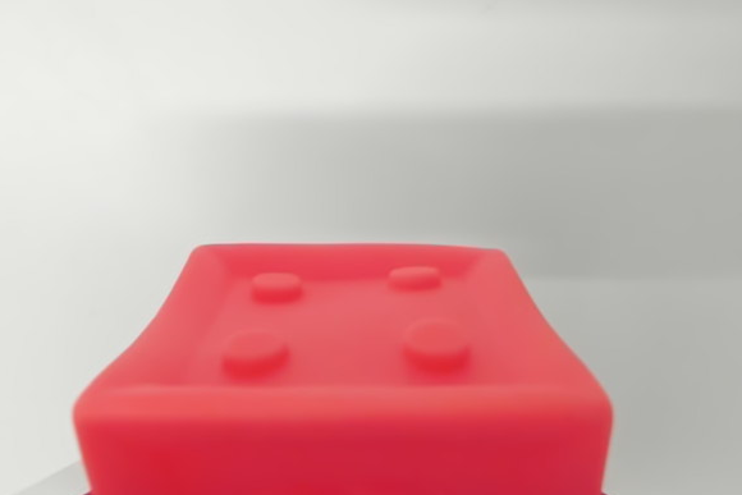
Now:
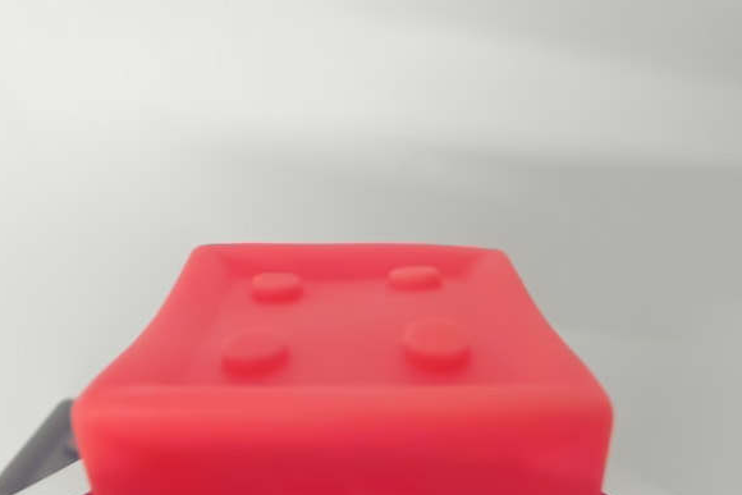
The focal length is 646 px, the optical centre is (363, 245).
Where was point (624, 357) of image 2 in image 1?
[737, 171]
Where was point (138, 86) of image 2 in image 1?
out of view
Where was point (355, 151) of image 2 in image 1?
[437, 4]
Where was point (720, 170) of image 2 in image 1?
out of view
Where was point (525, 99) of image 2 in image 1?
out of view
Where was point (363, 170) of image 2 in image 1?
[448, 23]
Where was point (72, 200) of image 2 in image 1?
[174, 105]
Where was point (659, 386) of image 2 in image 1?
out of view
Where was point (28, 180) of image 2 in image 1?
[131, 93]
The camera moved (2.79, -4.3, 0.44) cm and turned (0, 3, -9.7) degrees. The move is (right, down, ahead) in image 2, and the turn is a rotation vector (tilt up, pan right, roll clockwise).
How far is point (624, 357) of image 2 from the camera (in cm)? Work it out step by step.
Same point in image 1: (737, 171)
Lens distortion: small
Without the rotation = (737, 171) rotated by (0, -3, 9.7) degrees = (700, 233)
Shift in y = 233 - 357 = -124 px
Pixels from centre = 233 - 245 = -12 px
Depth = (focal length * move down - pixels from centre * move ahead) / shift = (646 * (-4.3) - (-12) * 0.44) / (-124) = (-2777.8 - (-5.28)) / (-124) = -2772.52 / (-124) = 22.4 cm
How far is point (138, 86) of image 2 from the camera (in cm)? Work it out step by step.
Same point in image 1: out of view, so can't triangulate
Estimated depth ~ 19.8 cm
